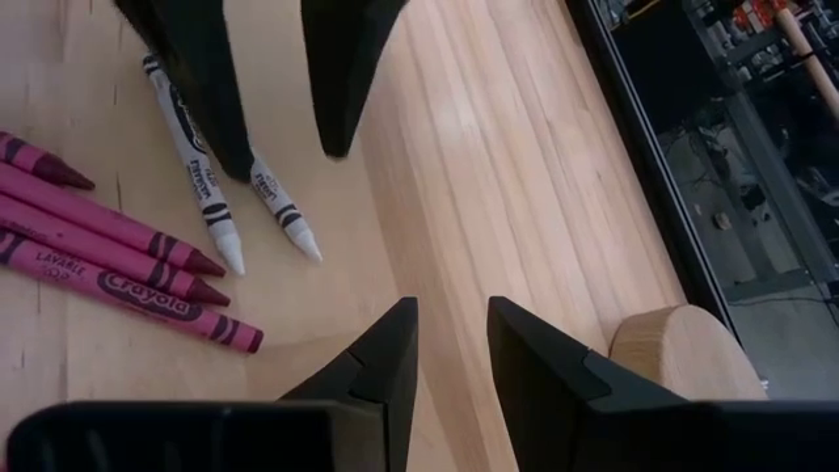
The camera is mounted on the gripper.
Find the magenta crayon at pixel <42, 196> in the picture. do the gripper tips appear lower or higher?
In the picture, the gripper tips appear lower than the magenta crayon at pixel <42, 196>.
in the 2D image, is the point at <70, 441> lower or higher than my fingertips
In the 2D image, the point at <70, 441> appears lower than the fingertips.
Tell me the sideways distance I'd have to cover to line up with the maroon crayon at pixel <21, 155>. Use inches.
It's 4.8 in to the left.
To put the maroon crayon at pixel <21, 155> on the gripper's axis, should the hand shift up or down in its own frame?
It's up.
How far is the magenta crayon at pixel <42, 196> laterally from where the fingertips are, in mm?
From here, 117 mm to the left.
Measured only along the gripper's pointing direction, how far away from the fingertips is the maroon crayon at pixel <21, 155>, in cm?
About 2.4 cm.
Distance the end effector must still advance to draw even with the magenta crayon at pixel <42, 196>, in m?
0.020 m more.
